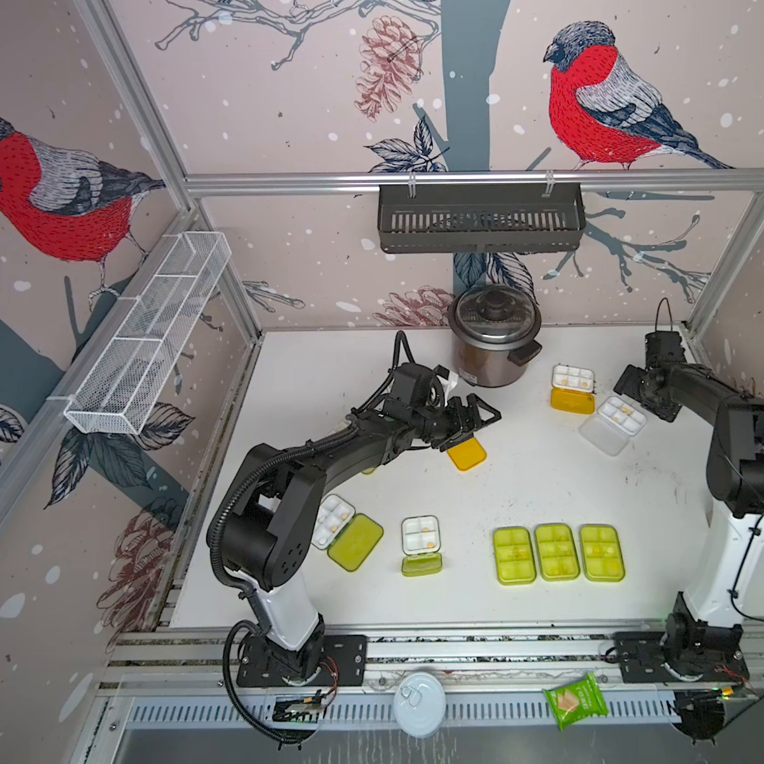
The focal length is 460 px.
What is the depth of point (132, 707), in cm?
72.0
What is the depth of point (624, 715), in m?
0.705
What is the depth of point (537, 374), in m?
1.134
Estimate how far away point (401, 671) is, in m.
0.741
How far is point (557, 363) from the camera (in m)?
1.159
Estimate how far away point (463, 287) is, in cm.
119.1
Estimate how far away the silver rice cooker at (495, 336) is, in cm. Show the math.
Edge pixels: (495, 284), (495, 388)
Physical span ≈ 24.9 cm
Span in pixels = 388 - 284 = 104 px
Depth = focal length * physical span / span in pixels = 460 * 24.9 / 104 = 110.1 cm
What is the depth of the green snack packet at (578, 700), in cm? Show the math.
Edge pixels: (552, 710), (604, 690)
Physical span ≈ 8.6 cm
Span in pixels = sqrt((604 - 552)^2 + (710 - 690)^2) = 56 px
Depth = focal length * physical span / span in pixels = 460 * 8.6 / 56 = 70.6 cm
